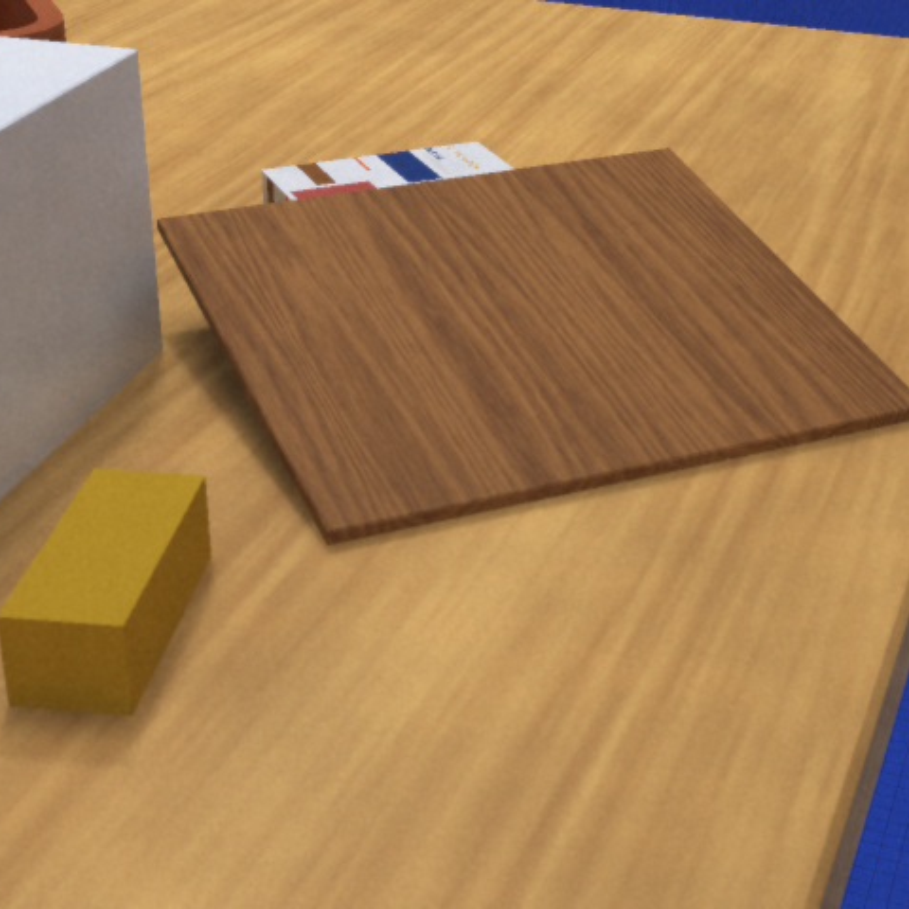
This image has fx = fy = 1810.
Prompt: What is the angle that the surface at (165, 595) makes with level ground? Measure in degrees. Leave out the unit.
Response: 90

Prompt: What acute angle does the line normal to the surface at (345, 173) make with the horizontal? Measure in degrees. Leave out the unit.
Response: 90

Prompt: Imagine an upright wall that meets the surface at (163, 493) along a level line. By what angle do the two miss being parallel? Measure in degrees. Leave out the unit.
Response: 90

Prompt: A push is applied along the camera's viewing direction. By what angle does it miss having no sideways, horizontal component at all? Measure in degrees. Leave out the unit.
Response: 62

